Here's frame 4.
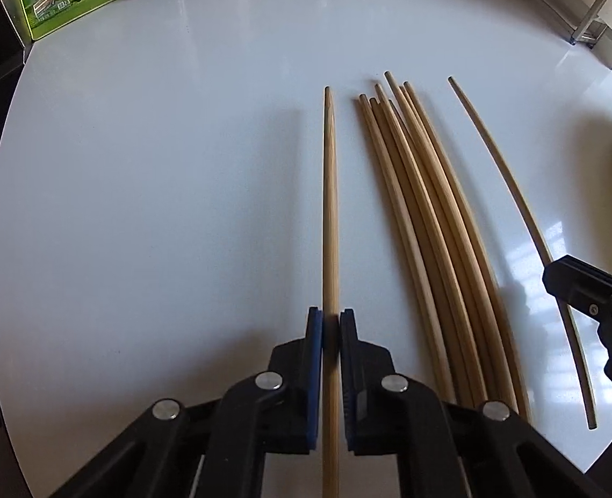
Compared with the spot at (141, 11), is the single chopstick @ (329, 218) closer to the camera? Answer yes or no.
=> Yes
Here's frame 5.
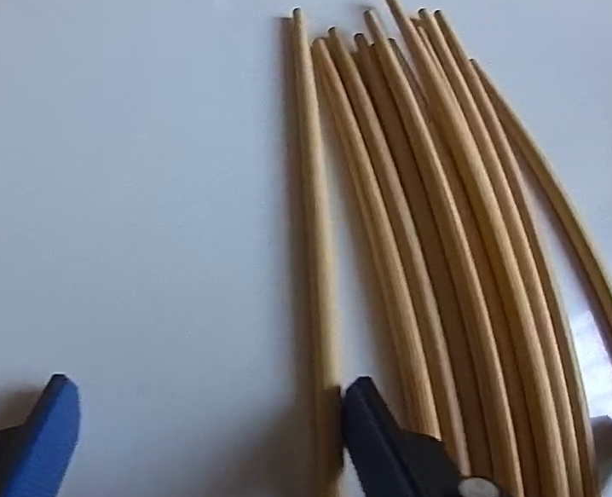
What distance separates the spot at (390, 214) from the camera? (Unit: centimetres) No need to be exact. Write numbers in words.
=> Fifteen centimetres
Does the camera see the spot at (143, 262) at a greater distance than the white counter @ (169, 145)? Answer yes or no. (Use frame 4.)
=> No
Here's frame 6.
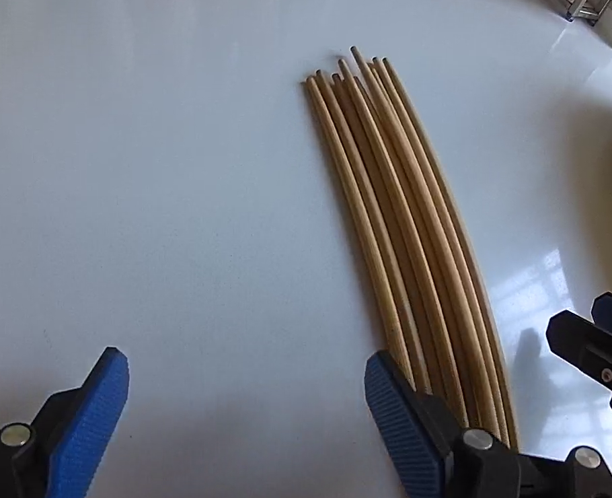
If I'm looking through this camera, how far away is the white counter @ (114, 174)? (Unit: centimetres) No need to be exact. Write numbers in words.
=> Eighteen centimetres
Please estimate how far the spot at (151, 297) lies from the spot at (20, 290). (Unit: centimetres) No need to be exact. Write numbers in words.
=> Six centimetres
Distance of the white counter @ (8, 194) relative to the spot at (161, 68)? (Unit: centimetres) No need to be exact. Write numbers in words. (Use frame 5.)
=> Seven centimetres
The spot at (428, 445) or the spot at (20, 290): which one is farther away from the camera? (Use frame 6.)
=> The spot at (20, 290)
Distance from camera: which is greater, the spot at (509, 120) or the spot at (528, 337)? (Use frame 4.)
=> The spot at (509, 120)
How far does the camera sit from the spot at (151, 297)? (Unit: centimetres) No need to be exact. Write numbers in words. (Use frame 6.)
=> Sixteen centimetres
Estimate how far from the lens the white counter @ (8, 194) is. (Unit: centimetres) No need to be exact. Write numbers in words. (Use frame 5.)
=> Fourteen centimetres
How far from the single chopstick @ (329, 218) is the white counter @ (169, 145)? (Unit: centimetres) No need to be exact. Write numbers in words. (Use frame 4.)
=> Eleven centimetres
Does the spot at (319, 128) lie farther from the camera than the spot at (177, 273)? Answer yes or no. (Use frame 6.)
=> Yes
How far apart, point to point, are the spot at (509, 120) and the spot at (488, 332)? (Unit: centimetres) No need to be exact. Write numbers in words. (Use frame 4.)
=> Seventeen centimetres
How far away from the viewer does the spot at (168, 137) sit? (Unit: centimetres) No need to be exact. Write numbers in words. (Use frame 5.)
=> Fifteen centimetres
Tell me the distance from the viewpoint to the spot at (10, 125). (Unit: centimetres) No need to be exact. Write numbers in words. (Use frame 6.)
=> Eighteen centimetres
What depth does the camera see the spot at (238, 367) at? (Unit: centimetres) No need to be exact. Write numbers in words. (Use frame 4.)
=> Fourteen centimetres
